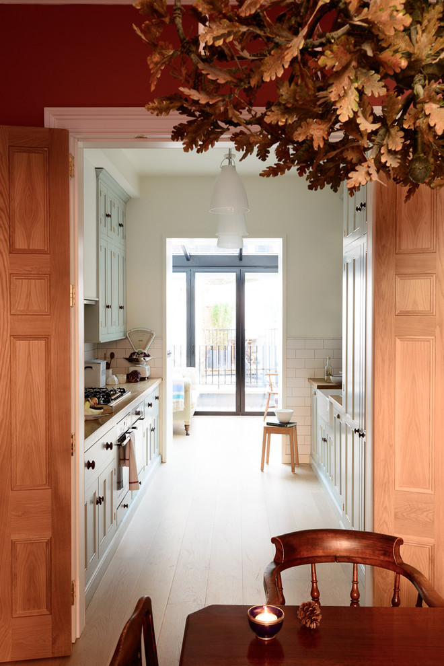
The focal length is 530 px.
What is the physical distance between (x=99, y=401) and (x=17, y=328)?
1.63 meters

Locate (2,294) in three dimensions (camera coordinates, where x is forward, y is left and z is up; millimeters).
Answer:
(2430, 1007, 174)

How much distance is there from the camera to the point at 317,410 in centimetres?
551

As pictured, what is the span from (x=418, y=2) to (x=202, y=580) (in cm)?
329

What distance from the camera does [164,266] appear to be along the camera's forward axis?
6109mm

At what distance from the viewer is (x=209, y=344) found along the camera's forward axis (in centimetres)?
912

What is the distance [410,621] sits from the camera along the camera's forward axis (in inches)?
54.2

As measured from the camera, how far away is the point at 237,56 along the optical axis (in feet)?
2.62

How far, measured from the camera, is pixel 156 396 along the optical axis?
5.79 meters

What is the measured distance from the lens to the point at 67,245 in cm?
245

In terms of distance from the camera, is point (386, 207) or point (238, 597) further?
point (238, 597)

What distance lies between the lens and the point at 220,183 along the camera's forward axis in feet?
12.8

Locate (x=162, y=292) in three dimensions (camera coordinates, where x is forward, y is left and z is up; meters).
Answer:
(6.13, 0.69, 0.47)

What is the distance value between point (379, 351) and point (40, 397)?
1.59 meters

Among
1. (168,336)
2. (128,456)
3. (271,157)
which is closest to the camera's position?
(128,456)

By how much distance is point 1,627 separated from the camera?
245cm

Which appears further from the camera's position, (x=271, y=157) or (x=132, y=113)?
(x=271, y=157)

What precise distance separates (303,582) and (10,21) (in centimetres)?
344

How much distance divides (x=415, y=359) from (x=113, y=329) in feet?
12.0

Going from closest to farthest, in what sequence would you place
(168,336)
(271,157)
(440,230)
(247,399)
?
(440,230), (271,157), (168,336), (247,399)

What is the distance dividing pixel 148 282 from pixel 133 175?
1195 millimetres

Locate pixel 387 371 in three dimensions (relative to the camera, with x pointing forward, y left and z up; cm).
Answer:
(245, -76, -18)

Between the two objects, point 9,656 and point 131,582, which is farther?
point 131,582
